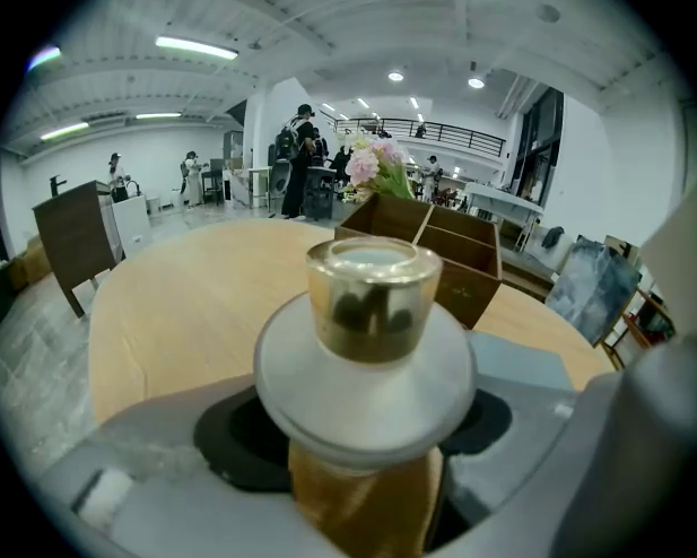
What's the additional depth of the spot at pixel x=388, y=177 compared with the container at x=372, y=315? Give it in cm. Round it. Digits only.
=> 17
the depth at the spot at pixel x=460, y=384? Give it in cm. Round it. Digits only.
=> 7
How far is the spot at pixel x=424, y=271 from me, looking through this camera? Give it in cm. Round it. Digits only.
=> 7
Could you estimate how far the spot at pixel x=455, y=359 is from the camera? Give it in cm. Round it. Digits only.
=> 7
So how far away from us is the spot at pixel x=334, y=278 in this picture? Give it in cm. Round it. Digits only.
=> 7
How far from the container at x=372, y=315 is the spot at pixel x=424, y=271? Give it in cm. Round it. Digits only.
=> 3
